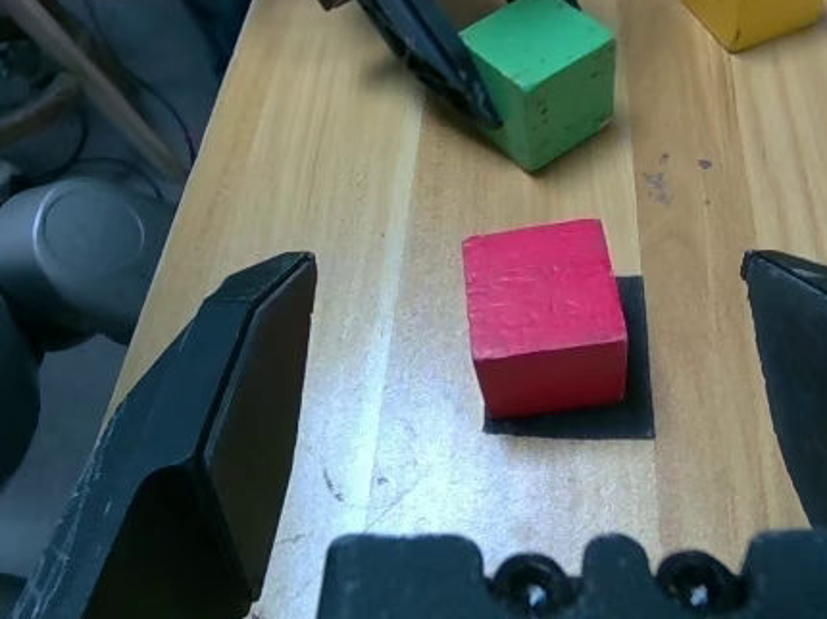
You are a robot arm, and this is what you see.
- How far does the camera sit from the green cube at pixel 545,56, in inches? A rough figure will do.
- 10 in
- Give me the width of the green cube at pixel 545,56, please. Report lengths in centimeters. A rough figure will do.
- 4 cm
